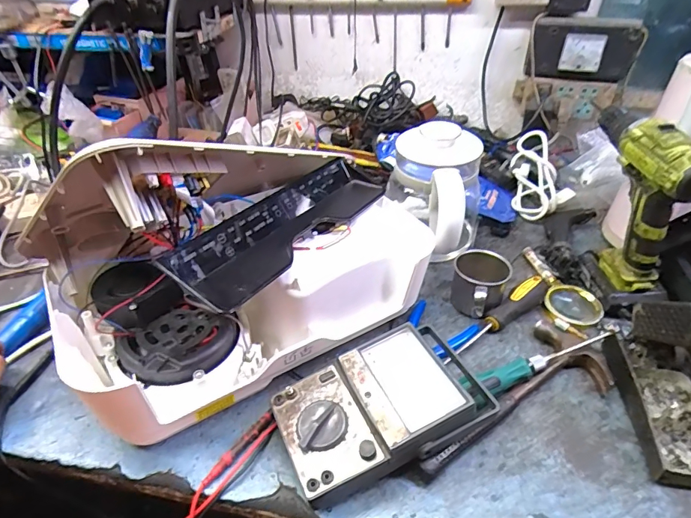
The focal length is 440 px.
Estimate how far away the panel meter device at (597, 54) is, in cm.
77.8
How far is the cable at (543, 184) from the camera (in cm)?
77.5
